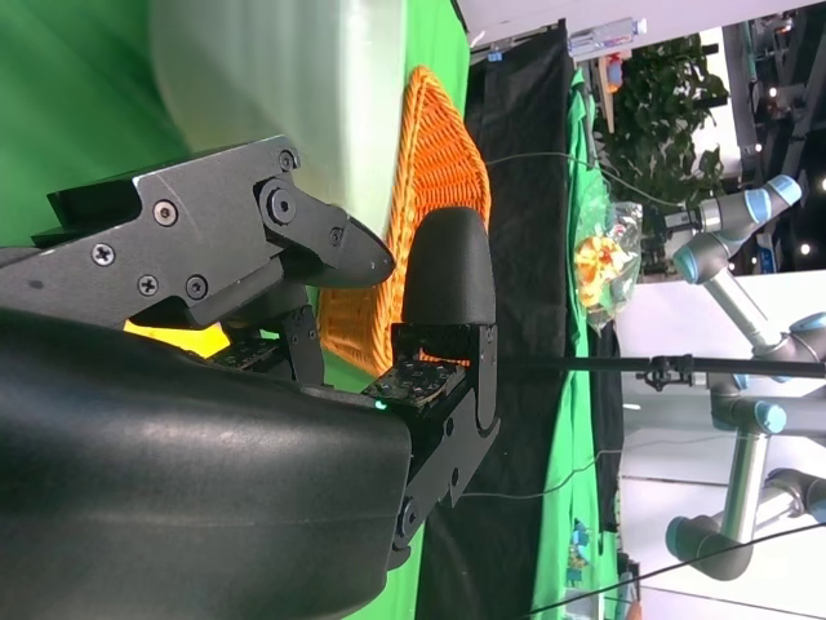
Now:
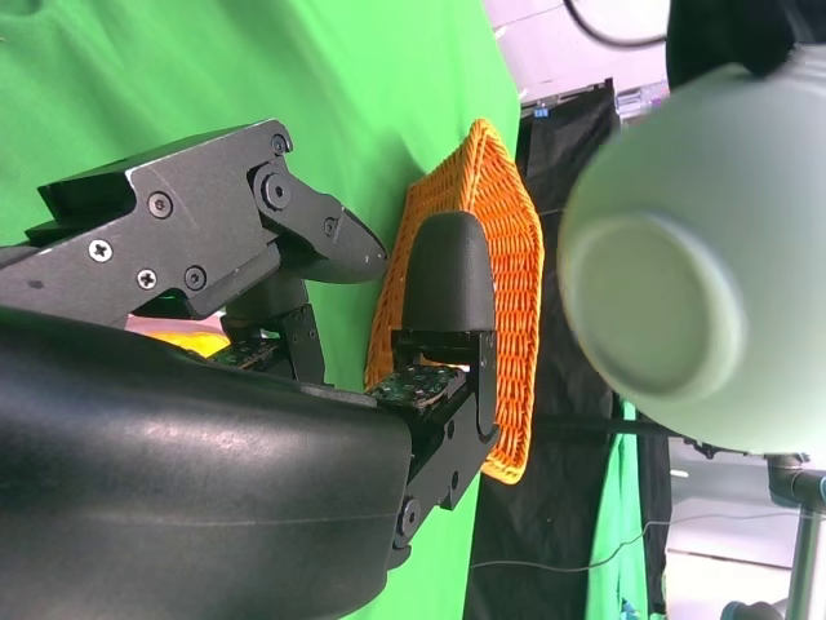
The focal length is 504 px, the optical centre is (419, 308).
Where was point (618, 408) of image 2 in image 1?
[570, 346]
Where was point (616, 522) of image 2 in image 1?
[568, 451]
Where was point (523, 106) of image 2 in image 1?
[475, 50]
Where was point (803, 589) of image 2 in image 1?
[734, 500]
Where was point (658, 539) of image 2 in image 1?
[611, 466]
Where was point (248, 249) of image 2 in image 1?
moved
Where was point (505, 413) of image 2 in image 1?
hidden
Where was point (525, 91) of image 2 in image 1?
[483, 32]
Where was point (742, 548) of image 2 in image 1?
[687, 470]
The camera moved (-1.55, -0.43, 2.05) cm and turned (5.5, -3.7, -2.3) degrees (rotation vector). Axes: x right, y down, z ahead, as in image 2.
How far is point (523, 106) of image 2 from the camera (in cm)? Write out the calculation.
In image 1: (475, 50)
Lens distortion: small
Without the rotation = (475, 50) rotated by (-5.5, 3.7, 2.3) degrees = (514, 109)
Parallax in x = 514 − 523 = -9 px, too small to triangulate
Depth by eye ≈ 132.7 cm
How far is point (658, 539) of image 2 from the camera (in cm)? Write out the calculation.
In image 1: (611, 466)
Lens distortion: small
Without the rotation = (611, 466) rotated by (-5.5, 3.7, 2.3) degrees = (649, 535)
Parallax in x = 649 − 658 = -9 px, too small to triangulate
Depth by eye ≈ 110.6 cm
